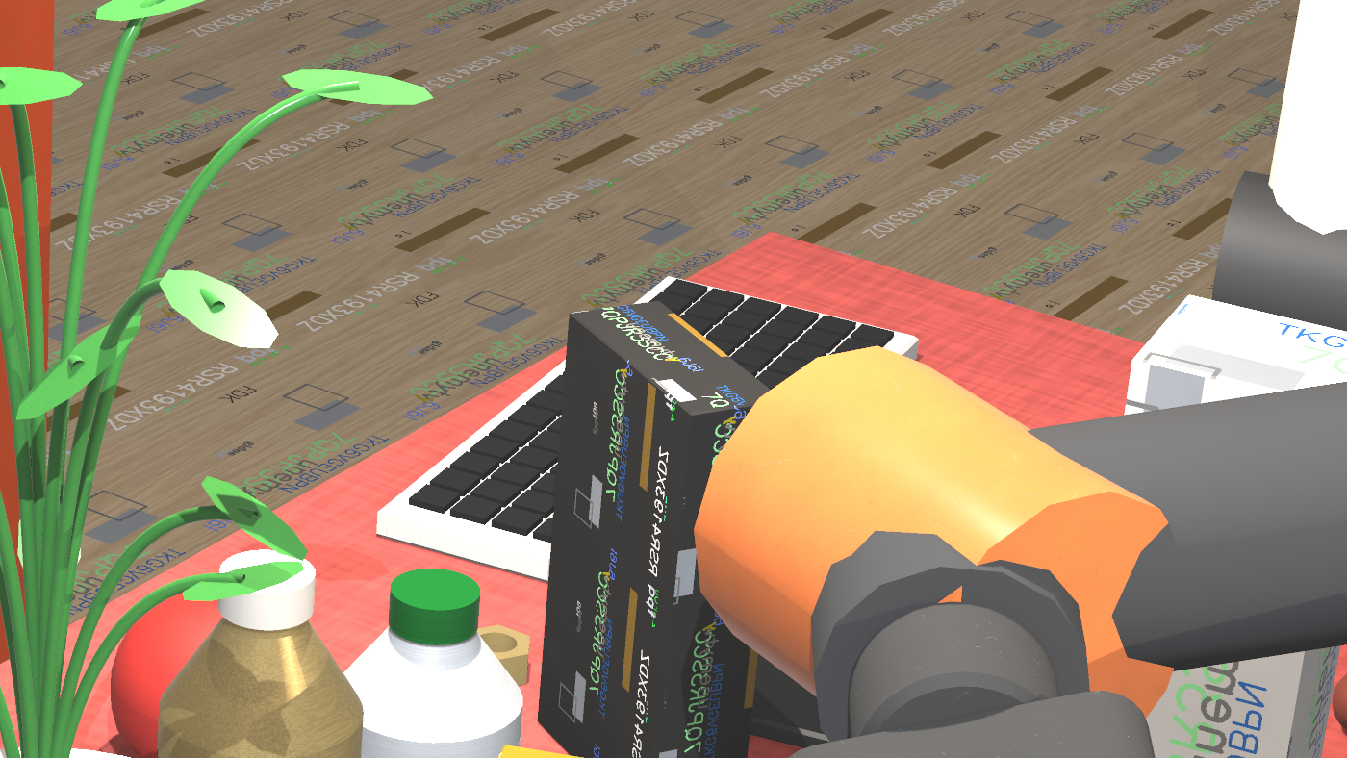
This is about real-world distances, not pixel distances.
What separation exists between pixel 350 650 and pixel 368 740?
240 millimetres

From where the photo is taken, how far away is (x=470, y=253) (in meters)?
3.748

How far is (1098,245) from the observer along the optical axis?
390.5 cm

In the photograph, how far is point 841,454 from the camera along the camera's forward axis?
1.179 m

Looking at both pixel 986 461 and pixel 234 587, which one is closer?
pixel 234 587

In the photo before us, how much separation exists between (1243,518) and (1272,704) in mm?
185

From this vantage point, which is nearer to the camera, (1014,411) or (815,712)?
(815,712)

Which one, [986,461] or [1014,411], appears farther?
[1014,411]

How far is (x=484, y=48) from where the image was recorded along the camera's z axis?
4.298 m

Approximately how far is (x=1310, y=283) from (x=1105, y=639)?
41.3 centimetres

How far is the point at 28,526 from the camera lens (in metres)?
1.080

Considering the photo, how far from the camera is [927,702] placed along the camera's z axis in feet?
3.573

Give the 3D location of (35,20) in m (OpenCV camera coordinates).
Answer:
(-0.437, -0.246, 2.634)

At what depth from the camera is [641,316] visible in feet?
4.585

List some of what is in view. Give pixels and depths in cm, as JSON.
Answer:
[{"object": "bottle", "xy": [435, 676], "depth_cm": 126.6}]

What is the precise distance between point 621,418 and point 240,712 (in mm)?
224

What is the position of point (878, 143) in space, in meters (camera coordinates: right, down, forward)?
(0.220, -0.252, 4.124)

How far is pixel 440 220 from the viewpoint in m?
3.819
